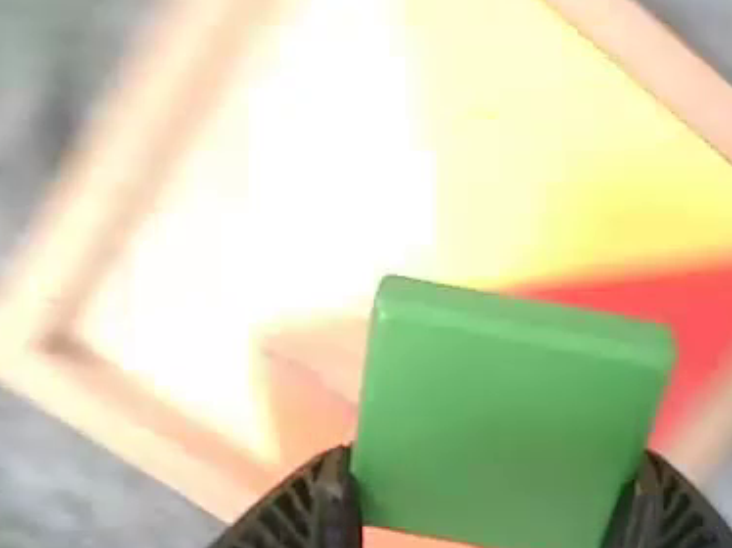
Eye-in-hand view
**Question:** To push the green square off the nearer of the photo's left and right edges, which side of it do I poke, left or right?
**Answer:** left

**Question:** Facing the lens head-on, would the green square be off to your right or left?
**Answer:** left

